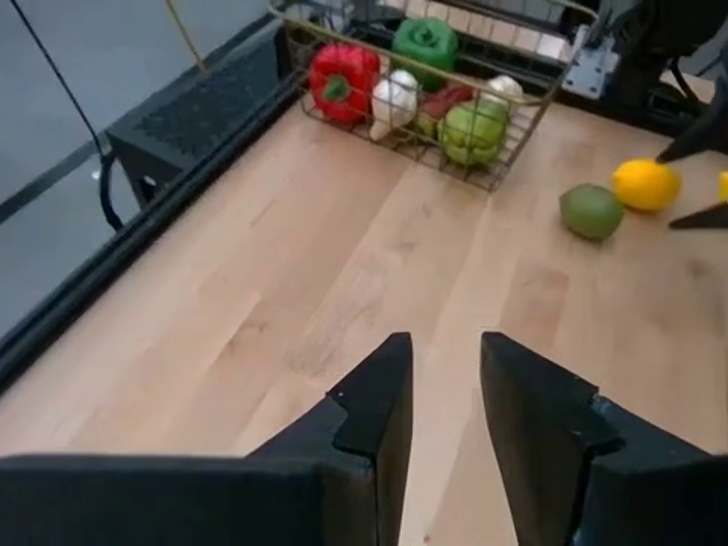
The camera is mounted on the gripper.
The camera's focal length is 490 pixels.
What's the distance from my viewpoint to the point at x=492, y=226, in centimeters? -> About 47.6 cm.
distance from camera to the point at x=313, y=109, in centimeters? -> About 57.6 cm.
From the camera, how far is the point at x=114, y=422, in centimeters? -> About 34.4 cm.
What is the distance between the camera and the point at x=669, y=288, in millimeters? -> About 435 mm.
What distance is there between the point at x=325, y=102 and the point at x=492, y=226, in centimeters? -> About 22.8 cm.
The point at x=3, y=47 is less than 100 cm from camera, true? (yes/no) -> No.
